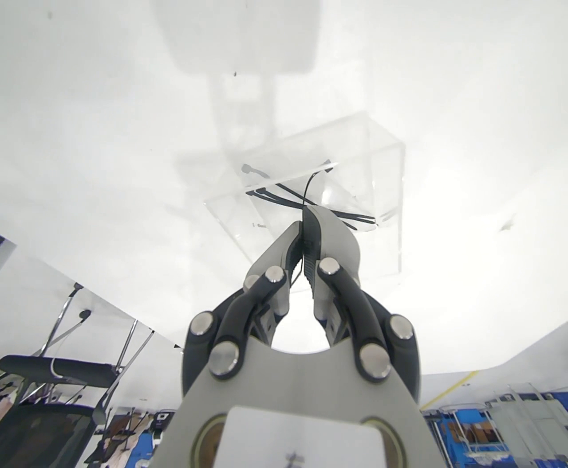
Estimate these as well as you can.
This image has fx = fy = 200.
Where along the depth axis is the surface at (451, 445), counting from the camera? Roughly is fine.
346 cm
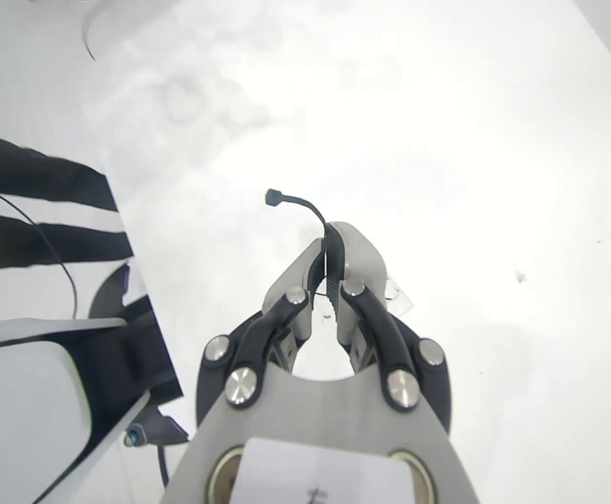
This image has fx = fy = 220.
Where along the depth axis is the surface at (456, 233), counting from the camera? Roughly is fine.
23 cm
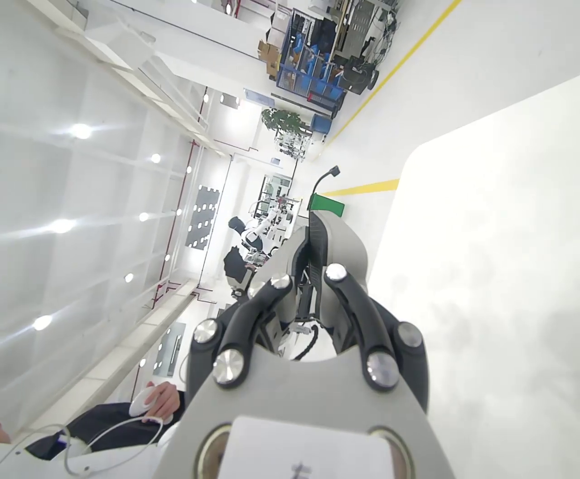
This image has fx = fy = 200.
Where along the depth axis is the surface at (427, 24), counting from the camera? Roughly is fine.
196 cm
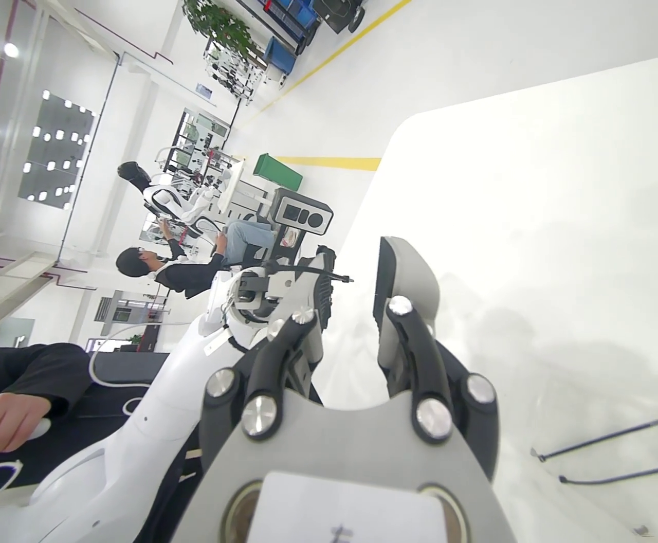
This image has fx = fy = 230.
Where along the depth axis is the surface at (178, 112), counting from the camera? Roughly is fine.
532 cm
